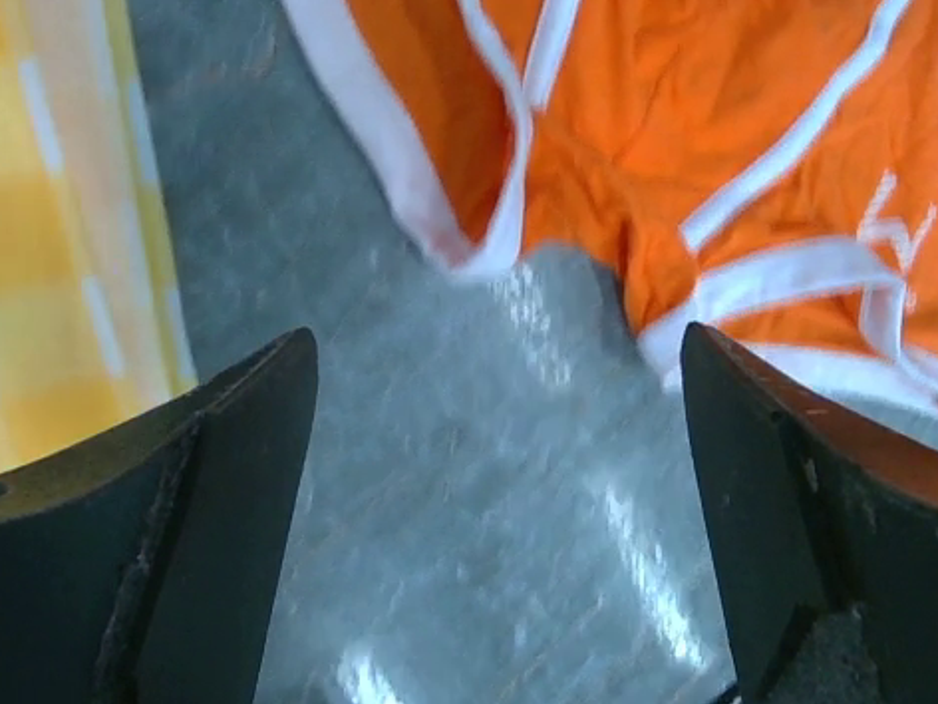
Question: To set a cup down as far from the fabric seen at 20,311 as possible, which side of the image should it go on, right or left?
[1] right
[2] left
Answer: 1

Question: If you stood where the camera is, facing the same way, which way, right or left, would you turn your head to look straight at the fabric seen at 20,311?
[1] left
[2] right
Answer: 1

